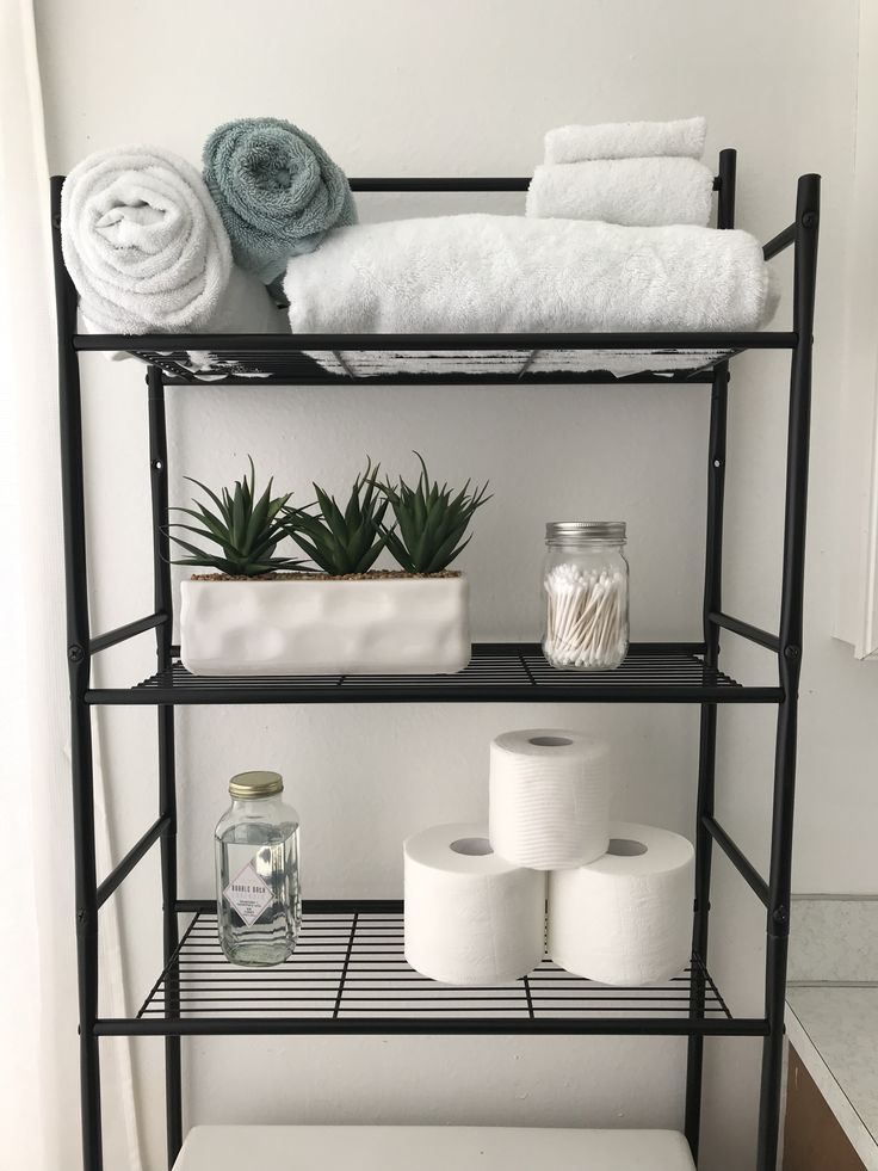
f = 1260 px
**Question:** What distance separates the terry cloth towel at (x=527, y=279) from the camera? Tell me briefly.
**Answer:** 37.1 inches.

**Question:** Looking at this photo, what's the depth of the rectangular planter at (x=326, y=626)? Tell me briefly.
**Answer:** About 39.2 inches.

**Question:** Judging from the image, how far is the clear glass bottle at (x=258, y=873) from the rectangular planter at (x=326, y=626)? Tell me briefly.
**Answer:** Just about 9.9 inches.

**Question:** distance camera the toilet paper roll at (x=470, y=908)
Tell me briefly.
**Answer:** That's 40.1 inches.

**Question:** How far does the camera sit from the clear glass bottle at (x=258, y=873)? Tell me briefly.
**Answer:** I'd estimate 43.3 inches.

